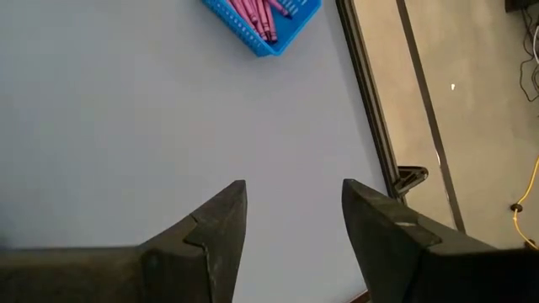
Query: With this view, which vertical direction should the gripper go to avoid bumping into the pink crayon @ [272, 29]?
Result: Down.
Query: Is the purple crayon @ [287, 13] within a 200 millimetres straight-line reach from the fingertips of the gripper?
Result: No.
